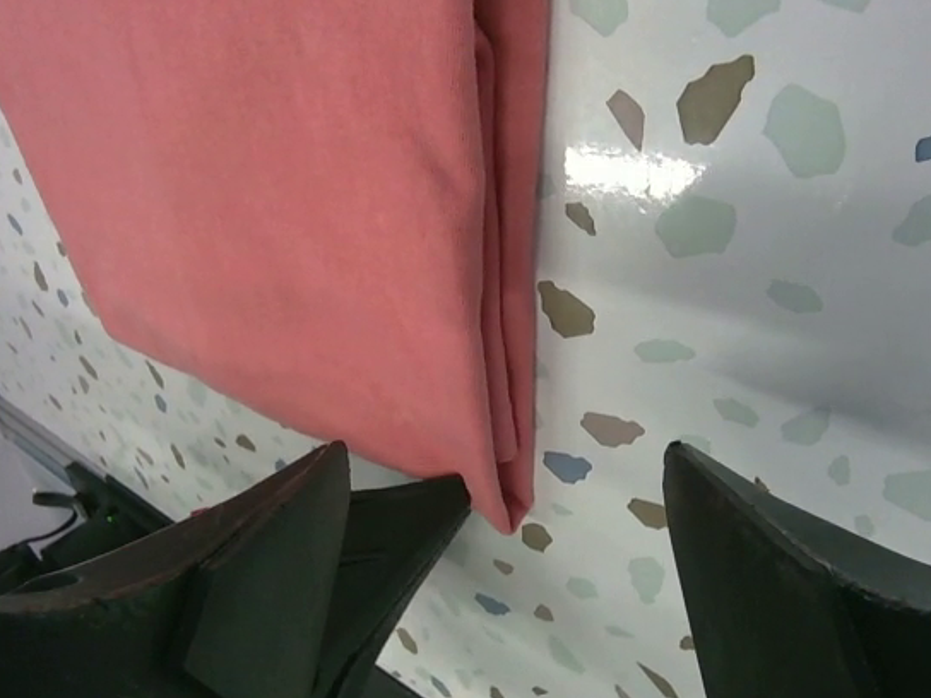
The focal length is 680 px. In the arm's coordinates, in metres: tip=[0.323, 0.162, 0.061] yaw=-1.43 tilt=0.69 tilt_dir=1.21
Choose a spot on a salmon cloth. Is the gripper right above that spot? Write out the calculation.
Salmon cloth: pixel (283, 147)
Spot straight below the gripper: (619, 359)
Error right in the image ≈ -0.095 m
Error up in the image ≈ 0.049 m
Image right, in the arm's axes = (cos(yaw), sin(yaw)) = (cos(-1.43), sin(-1.43)) = (0.140, -0.990)
Image up, in the arm's axes = (-sin(yaw), cos(yaw)) = (0.990, 0.140)
Move = error right * image right + error up * image up = -0.095 * (0.140, -0.990) + 0.049 * (0.990, 0.140) = (0.035, 0.101) m
New position = tip + move = (0.323, 0.162) + (0.035, 0.101) = (0.358, 0.263) m
Distance to move = sqrt(0.035^2 + 0.101^2) = 0.107 m
Lined up (within 0.02 m)? 0.107 >= 0.02, so no
